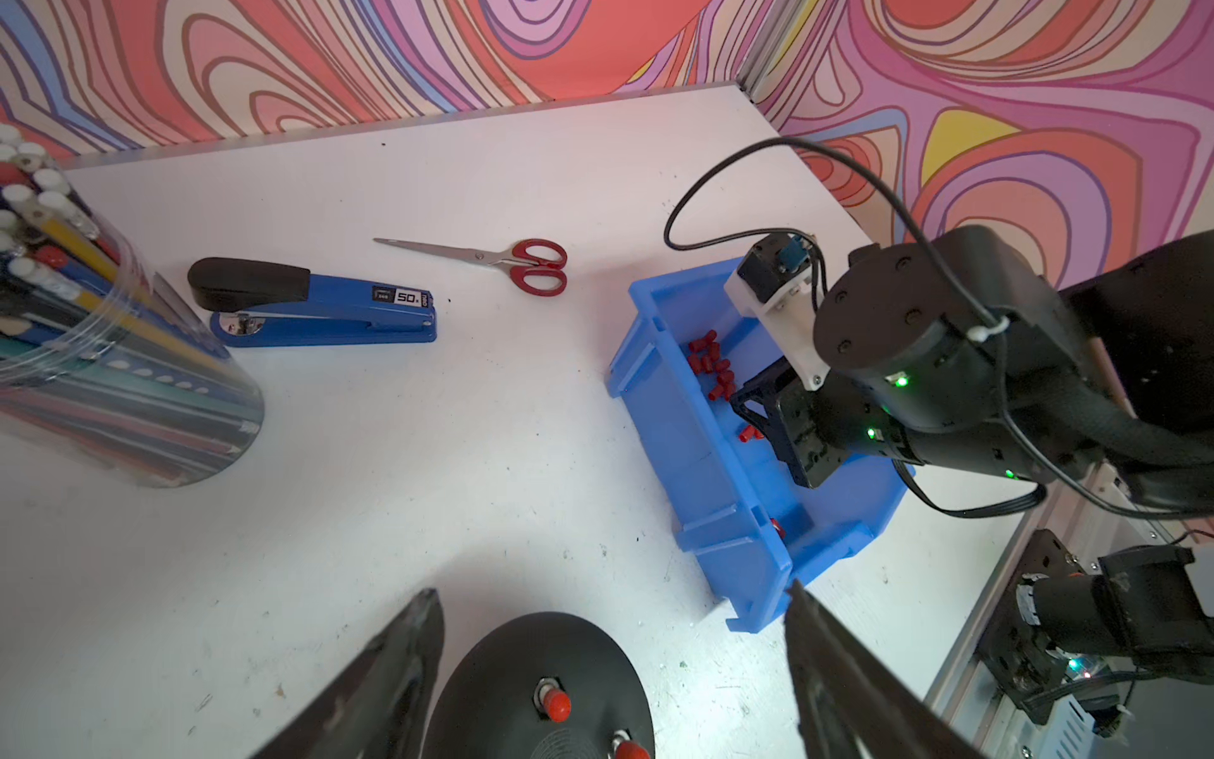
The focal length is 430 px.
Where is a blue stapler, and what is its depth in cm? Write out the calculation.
Pixel: (275, 304)
Opposite edges: (312, 273), (312, 345)
Apparent size = 345 - 273 = 72 px
Real size ≈ 5.4 cm
Distance = focal length * real size / apparent size = 430 * 5.4 / 72 = 32.2 cm
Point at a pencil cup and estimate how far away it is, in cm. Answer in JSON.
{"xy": [124, 388], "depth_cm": 19.7}
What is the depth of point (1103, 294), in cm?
15.5
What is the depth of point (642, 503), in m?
0.36
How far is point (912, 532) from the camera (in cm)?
43.5
